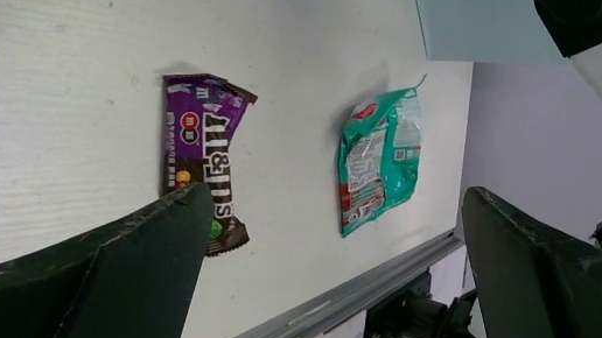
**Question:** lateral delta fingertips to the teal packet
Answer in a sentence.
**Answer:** I'd say 3.3 centimeters right.

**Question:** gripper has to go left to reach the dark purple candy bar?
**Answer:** yep

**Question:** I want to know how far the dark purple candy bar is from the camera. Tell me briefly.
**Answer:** Depth: 29.2 centimeters.

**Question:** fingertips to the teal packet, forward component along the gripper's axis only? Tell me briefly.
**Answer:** Around 22.6 centimeters forward.

